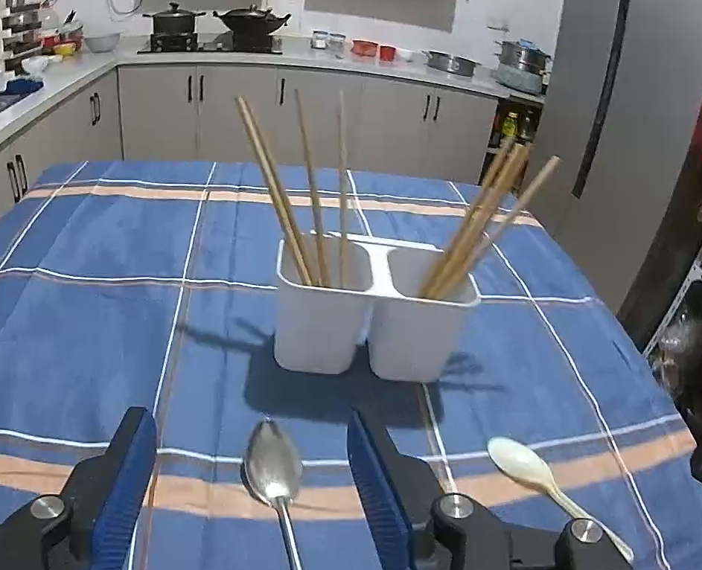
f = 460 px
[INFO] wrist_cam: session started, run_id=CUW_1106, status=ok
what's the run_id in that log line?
CUW_1106
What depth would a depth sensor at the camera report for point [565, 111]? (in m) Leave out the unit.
1.74
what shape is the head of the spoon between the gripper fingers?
Oval, tapered at the tip
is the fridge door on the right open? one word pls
No
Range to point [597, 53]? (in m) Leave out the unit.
1.48
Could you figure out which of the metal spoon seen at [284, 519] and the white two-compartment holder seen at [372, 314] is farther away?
white two-compartment holder
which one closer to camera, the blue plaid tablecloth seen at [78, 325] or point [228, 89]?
blue plaid tablecloth seen at [78, 325]
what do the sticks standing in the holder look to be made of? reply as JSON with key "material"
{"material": "wood or bamboo"}
